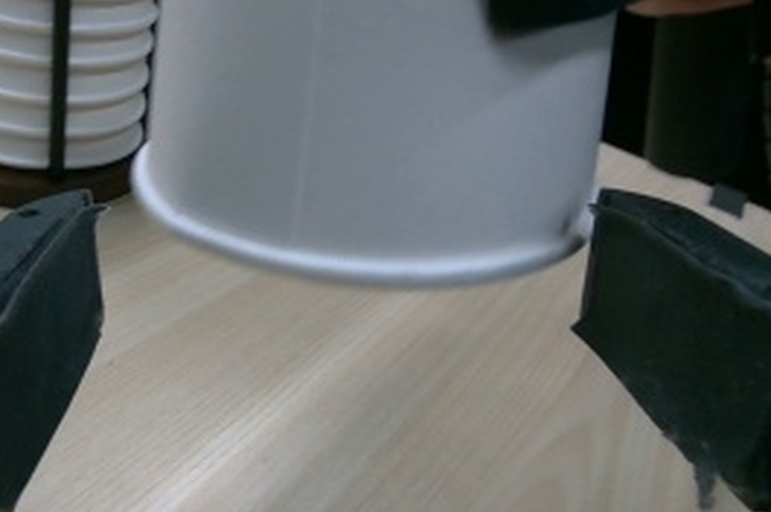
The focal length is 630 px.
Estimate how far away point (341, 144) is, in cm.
8.0
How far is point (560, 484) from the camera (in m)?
0.196
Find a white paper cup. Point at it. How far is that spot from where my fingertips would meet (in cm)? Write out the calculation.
Where the fingertips would meet: at (347, 219), depth ≈ 11.4 cm
White paper cup: at (368, 152), depth ≈ 8.0 cm
Ahead = object depth - fingertip depth = 8.0 - 11.4 = -3.4 cm
Right of the fingertips ≈ 0.0 cm
Down from the fingertips ≈ -1.1 cm
Distance = sqrt(ahead^2 + right^2 + down^2) = sqrt((-3.4)^2 + 0.0^2 + (-1.1)^2) = 3.6 cm
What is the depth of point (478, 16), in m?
0.077
